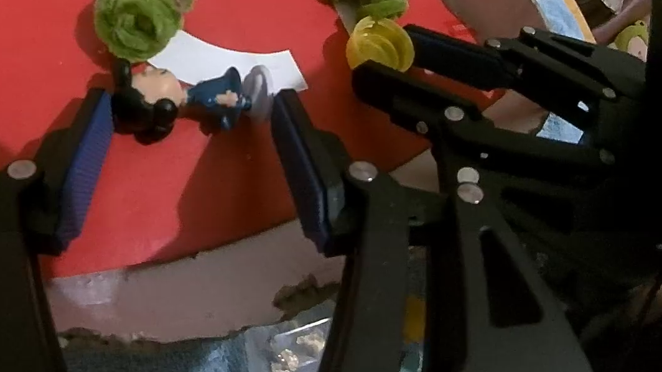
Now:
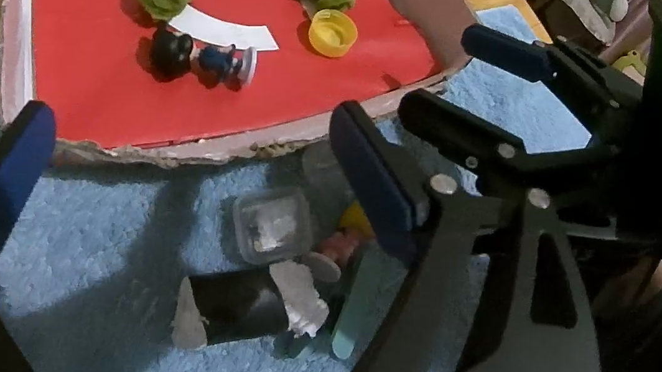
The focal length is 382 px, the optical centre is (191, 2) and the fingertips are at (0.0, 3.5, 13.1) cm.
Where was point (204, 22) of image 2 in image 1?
[202, 54]
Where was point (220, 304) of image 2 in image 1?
out of view
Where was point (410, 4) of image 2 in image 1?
[466, 1]
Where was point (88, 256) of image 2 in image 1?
out of view
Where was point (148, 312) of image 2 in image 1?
out of view
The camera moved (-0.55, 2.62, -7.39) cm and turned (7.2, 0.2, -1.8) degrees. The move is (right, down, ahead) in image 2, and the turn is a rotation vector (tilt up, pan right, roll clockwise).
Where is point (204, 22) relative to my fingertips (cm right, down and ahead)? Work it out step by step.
Same point in image 1: (202, 54)
Lens distortion: small
With the camera's turn undone = (202, 54) rotated by (-7.2, -0.2, 1.8) degrees = (198, 104)
Disparity in y = 104 - 22 = 82 px
Pixels from centre = 104 - 2 = 102 px
Depth = (focal length * move down - pixels from centre * move ahead) / disparity = (382 * 2.62 - 102 * (-7.39)) / 82 = (1000.84 - (-753.78)) / 82 = 1754.62 / 82 = 21.4 cm
Right of the camera = (x - centre x) * depth / focal length = (204 - 191) * 21.4 / 382 = 0.7 cm
Down from the camera = (y - centre y) * depth / focal length = (22 - 2) * 21.4 / 382 = 1.1 cm
Offset = (right, down, depth) - fingertips = (0.7, 1.1, 21.4) - (0.0, 3.5, 13.1) = (0.7, -2.4, 8.3) cm
Would closing now pinch that exact spot? no
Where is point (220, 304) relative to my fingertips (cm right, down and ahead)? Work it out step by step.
Same point in image 1: out of view, so can't triangulate
Estimated depth ≈ 11.3 cm
Right of the camera ≈ 1.1 cm
Down from the camera ≈ 11.6 cm
Offset = (right, down, depth) - fingertips = (1.1, 11.6, 11.3) - (0.0, 3.5, 13.1) = (1.1, 8.1, -1.8) cm
Would closing now pinch that exact spot? no
